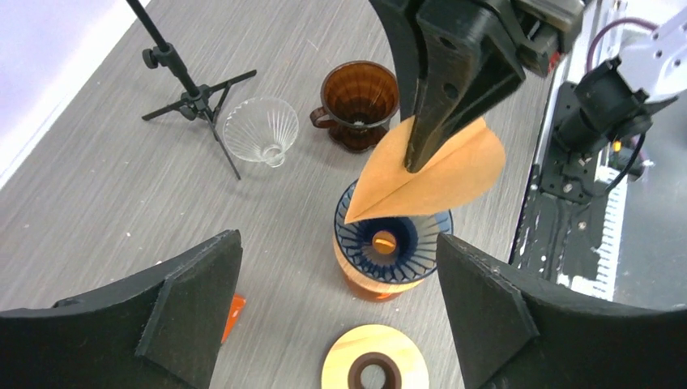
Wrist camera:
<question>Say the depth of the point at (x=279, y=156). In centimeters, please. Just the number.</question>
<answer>51.4</answer>
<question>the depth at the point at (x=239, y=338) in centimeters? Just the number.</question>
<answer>43.2</answer>
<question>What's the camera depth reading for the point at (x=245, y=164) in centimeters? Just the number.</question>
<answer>51.5</answer>
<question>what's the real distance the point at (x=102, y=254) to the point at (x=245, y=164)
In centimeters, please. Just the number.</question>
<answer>22.6</answer>
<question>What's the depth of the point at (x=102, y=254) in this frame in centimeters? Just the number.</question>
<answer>46.9</answer>
